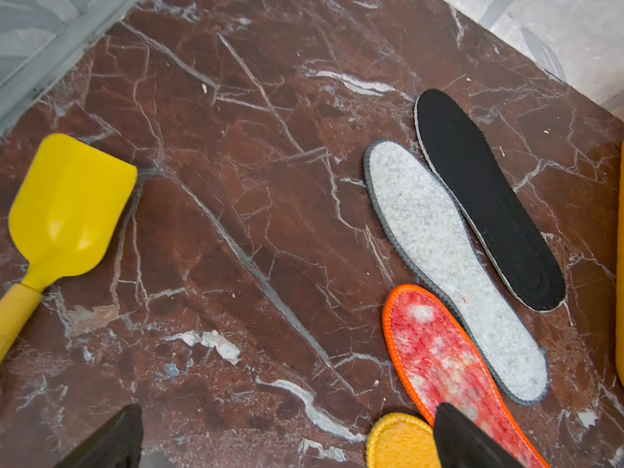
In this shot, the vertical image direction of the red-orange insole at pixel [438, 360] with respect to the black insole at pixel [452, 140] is down.
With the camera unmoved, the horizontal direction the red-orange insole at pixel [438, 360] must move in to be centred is left.
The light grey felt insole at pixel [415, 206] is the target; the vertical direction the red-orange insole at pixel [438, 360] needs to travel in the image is up.
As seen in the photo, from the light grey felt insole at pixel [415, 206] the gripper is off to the left.
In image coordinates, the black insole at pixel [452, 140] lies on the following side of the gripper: right.
